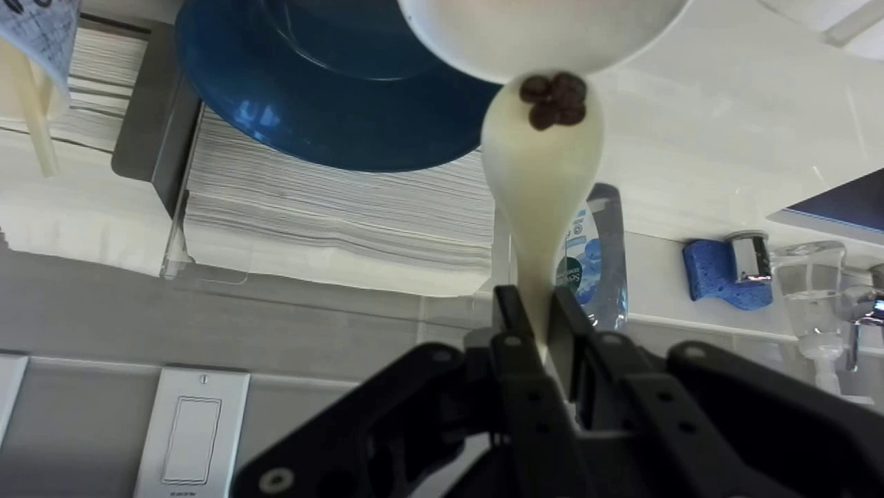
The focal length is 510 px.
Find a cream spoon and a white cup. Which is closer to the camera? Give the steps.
Cream spoon: pixel (541, 173), depth ~ 15.9 cm
White cup: pixel (539, 48), depth ~ 18.7 cm
Depths: 15.9 < 18.7
Answer: cream spoon
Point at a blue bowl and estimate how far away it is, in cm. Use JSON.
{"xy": [331, 131], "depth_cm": 34.6}
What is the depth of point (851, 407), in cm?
10.1
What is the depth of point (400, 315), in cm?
49.1
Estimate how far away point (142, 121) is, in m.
0.302
